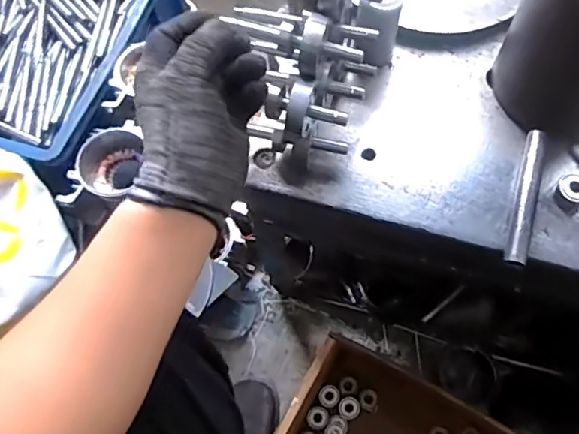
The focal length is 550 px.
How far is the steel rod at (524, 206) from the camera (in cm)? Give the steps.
Edges: (538, 130), (514, 266)
Actual span ≈ 12.9 cm
Apparent span = √((538 − 514)² + (266 − 130)²) = 138 px
Depth = focal length × actual span / apparent span = 550 × 12.9 / 138 = 51.4 cm
